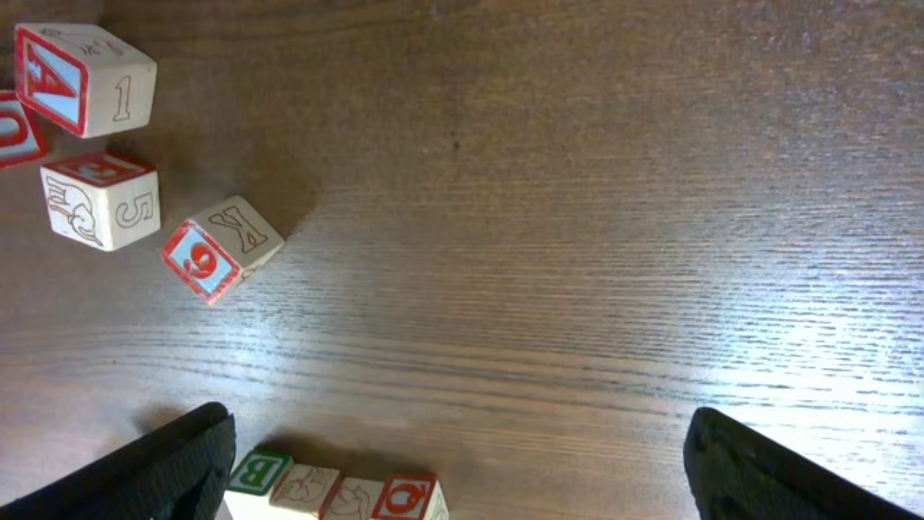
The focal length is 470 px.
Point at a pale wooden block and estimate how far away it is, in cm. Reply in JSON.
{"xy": [101, 187], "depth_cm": 18.8}
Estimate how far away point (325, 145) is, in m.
0.19
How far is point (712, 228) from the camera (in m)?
0.17
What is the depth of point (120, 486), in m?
0.06
